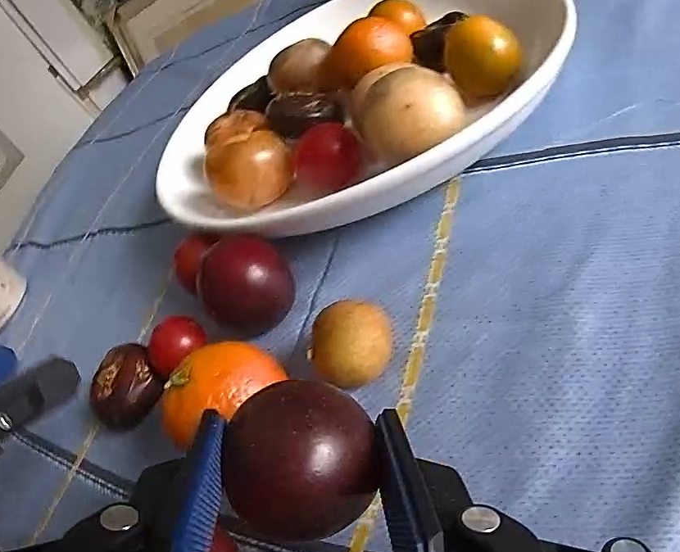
please estimate depth for the spot at (265, 127)
Answer in inches.
10.8
please estimate depth for the spot at (34, 267)
Answer in inches.
16.5
please estimate depth for the spot at (441, 210)
Answer in inches.
8.2
please estimate depth for the spot at (17, 377)
Answer in inches.
6.3
